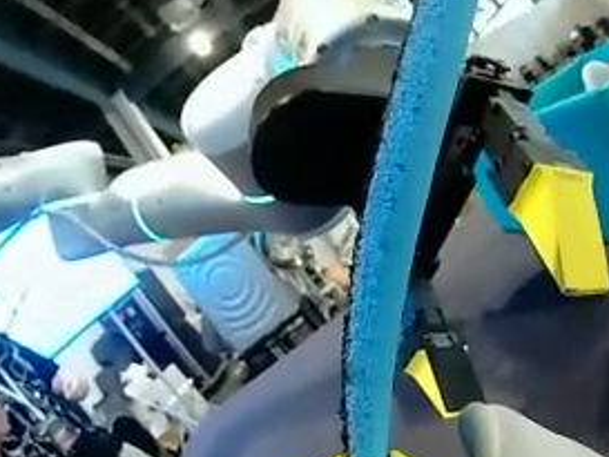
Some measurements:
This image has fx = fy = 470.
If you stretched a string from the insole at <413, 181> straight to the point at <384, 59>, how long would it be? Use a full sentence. The real-world distance between the insole at <413, 181> and the point at <384, 59> is approximately 18.3cm.
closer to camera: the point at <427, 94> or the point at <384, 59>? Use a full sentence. Of the point at <384, 59> and the point at <427, 94>, the one nearer the lens is the point at <427, 94>.
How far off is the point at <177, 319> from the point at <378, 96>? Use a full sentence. Measured point to point, the point at <378, 96> and the point at <177, 319> are 440.0cm apart.
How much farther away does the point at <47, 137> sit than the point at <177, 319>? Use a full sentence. The additional distance from the camera to the point at <47, 137>, beyond the point at <177, 319>, is 183.3cm.
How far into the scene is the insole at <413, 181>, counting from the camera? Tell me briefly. The depth of the insole at <413, 181> is 7.5cm.
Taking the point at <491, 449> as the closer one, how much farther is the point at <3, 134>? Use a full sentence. The additional distance from the camera to the point at <3, 134>, beyond the point at <491, 449>, is 531.5cm.
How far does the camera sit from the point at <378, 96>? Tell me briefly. The camera depth at the point at <378, 96> is 20.3cm.
